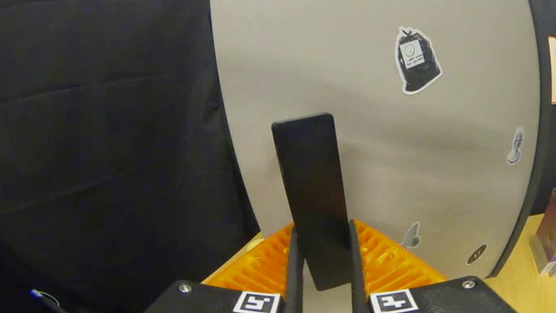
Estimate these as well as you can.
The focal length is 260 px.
How far apart are the point at (153, 94) and the point at (214, 142) in real space, point to point? No need to be exact.
Answer: 364 millimeters
How far is the point at (148, 112) from where the picture was taken? No need to be exact.
Answer: 887 millimeters
Tell me the distance from the camera to the point at (214, 142). No need to be exact.
Answer: 1125 millimeters
Estimate depth: the point at (194, 130). No need to be exact.
Answer: 1049 millimeters
Which sits in front relative to the camera, the point at (153, 94) or the point at (211, 162)?
Answer: The point at (153, 94)
What distance separates the point at (203, 165) from the camera? No need to be exact.
Answer: 1090 millimeters
Range to the point at (183, 108)? No need to be exact.
Answer: 1003 millimeters
Estimate the true distance between the point at (148, 112) and the point at (203, 165). No need to be exact.
Answer: 347 millimeters
